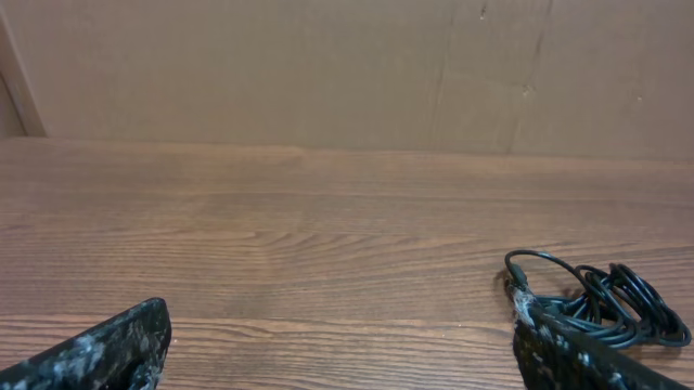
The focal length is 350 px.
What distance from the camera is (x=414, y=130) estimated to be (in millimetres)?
613

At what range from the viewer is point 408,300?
0.32 meters

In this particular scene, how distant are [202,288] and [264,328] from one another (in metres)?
0.08

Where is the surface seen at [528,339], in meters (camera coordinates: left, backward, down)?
(-0.046, -0.089, 0.037)

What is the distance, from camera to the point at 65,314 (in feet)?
0.97

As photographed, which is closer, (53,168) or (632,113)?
(53,168)

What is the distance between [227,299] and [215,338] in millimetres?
41

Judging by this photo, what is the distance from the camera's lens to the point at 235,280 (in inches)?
13.22

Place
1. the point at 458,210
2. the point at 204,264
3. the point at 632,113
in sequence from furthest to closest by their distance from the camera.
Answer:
1. the point at 632,113
2. the point at 458,210
3. the point at 204,264

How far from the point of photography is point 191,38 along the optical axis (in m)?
0.53

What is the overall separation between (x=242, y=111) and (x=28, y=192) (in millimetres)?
307

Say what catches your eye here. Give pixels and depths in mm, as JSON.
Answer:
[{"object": "brown cardboard wall", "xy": [324, 65], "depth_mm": 554}]

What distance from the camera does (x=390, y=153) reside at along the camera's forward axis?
0.61 m

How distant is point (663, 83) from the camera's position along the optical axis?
58.1 centimetres

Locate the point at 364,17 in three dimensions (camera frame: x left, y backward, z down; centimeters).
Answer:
(-2.5, -52.1, -26.4)

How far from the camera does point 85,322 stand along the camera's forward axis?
0.29 metres

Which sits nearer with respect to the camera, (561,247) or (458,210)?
(561,247)

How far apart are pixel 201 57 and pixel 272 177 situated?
22.3cm
